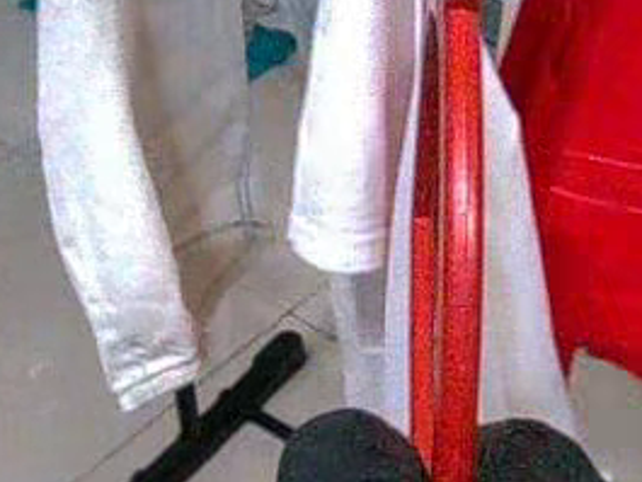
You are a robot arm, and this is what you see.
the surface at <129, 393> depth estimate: 50.6 cm.
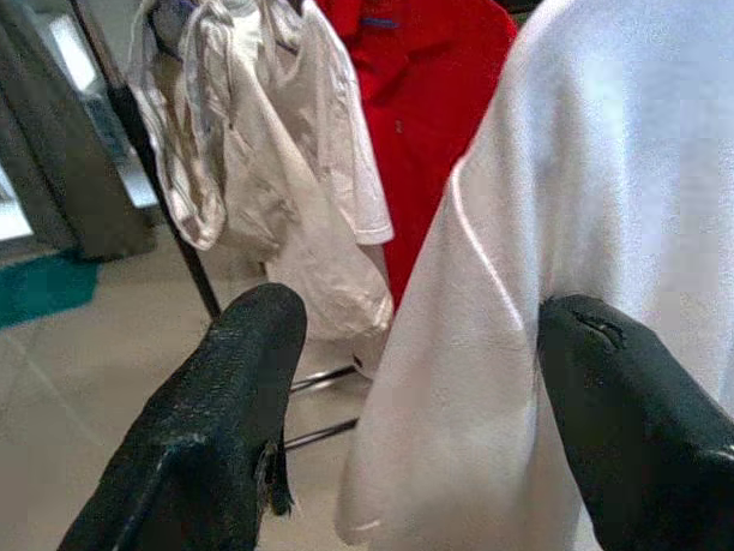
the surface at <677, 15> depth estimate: 8.0 cm.
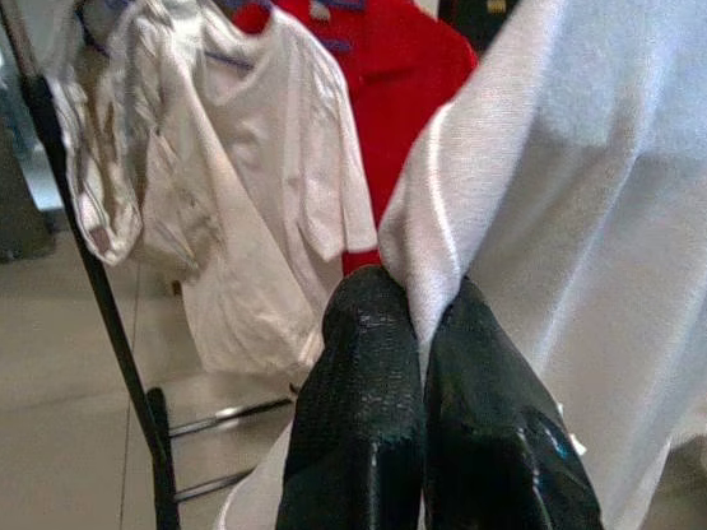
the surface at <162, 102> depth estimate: 51.8 cm.
